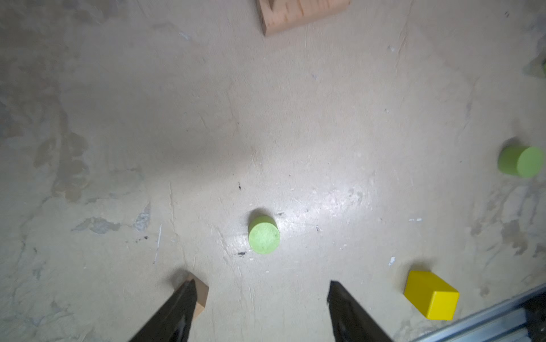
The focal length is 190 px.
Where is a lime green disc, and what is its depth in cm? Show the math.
Pixel: (264, 235)
Edges: (248, 234), (279, 234)
Apparent size = 279 - 248 = 31 px
Physical size ≈ 2.9 cm
Distance = focal length · physical size / apparent size = 190 · 2.9 / 31 = 17.8 cm
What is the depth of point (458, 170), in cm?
20.6
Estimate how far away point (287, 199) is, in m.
0.193
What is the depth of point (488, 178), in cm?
21.1
